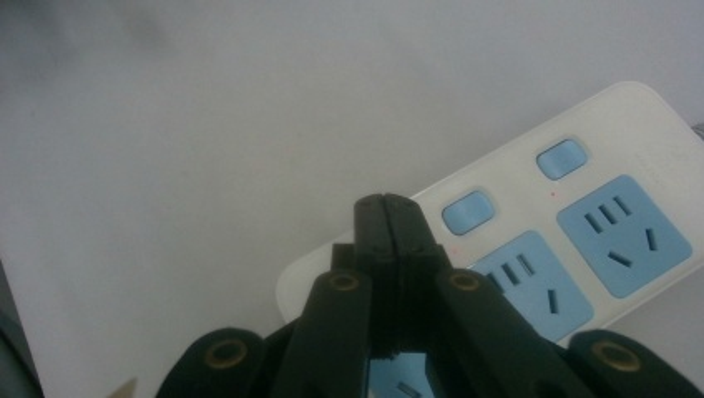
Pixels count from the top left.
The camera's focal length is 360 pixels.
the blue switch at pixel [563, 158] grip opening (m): 0.011
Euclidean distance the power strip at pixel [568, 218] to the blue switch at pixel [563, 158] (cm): 2.3
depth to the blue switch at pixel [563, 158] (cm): 13.3
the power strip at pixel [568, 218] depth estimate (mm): 127
